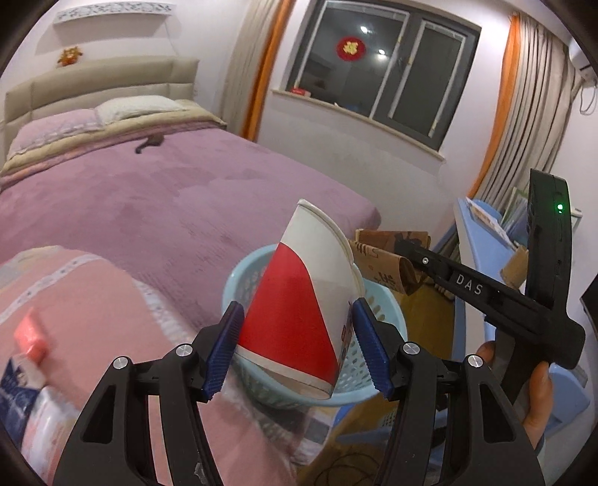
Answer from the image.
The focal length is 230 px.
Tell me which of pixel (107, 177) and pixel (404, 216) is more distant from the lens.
Pixel (404, 216)
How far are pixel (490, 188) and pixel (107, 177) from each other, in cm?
About 218.2 centimetres
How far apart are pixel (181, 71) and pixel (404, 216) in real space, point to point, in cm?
About 238.3 centimetres
